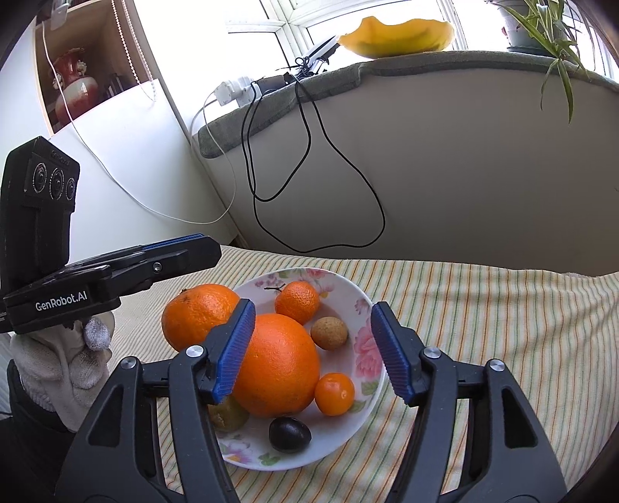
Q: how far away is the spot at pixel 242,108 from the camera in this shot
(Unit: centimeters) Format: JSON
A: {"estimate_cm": 39.1}
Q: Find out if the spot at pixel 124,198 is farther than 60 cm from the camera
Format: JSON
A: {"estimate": false}
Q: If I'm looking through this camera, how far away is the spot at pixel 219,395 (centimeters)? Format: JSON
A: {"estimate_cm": 6.1}
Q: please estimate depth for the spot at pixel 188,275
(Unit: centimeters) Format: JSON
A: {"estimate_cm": 35.3}
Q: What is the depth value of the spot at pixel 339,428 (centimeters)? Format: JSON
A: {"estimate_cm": 10.7}
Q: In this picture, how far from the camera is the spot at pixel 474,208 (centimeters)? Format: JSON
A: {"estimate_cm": 31.6}
